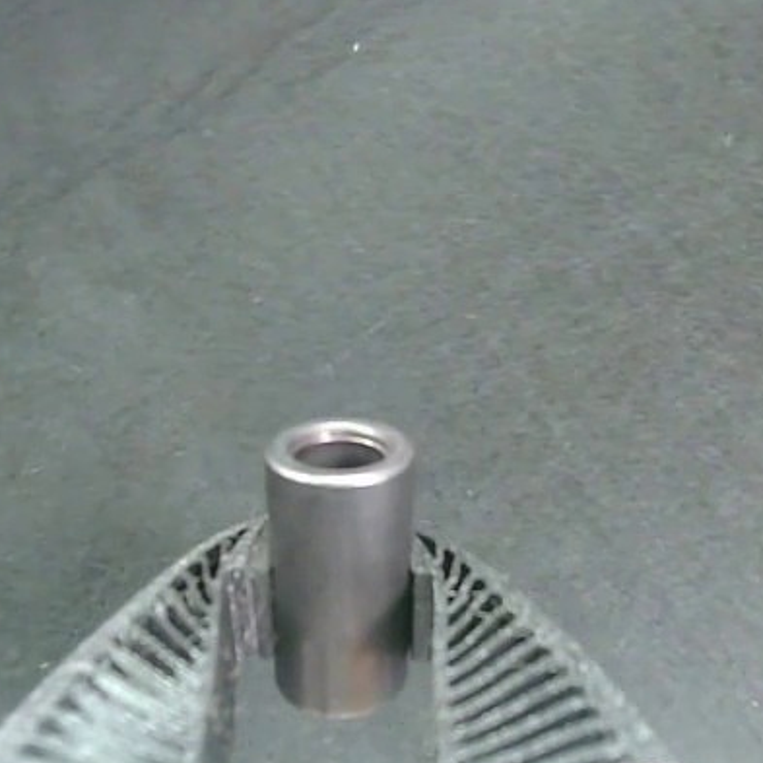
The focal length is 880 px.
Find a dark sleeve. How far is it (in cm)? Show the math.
Pixel: (340, 511)
Opposite edges: (272, 568), (410, 568)
Apparent size = 410 − 272 = 138 px
Physical size ≈ 1.9 cm
Distance from the camera = focal length × physical size ÷ apparent size = 880 × 1.9 ÷ 138 = 12.1 cm
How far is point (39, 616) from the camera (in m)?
0.188
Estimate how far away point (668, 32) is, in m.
0.235
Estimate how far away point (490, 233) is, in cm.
21.8
